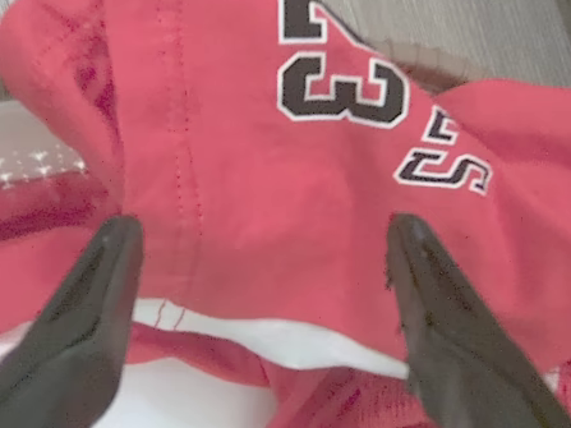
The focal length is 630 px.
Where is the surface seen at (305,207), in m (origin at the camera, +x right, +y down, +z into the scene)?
(0.005, -0.002, 0.146)

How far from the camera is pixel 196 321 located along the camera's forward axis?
156 mm

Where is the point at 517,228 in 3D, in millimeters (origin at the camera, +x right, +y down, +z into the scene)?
(54, 3, 148)

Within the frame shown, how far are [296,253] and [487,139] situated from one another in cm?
5.8

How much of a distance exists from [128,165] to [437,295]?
0.242 ft

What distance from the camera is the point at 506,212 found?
0.149 meters

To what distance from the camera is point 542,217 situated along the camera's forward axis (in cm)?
14.5

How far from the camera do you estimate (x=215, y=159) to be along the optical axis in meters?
0.138

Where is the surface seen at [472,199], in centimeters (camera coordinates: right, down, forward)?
(4.4, -0.4, 14.8)

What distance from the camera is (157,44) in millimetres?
133

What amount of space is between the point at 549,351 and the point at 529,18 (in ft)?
0.944

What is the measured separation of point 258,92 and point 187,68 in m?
0.017

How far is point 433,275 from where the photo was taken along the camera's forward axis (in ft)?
0.304

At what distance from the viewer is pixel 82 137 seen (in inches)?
5.44

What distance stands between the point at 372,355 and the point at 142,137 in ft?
0.259

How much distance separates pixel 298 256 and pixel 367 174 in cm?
2.5

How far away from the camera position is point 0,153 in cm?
17.8

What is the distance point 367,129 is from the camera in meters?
0.142
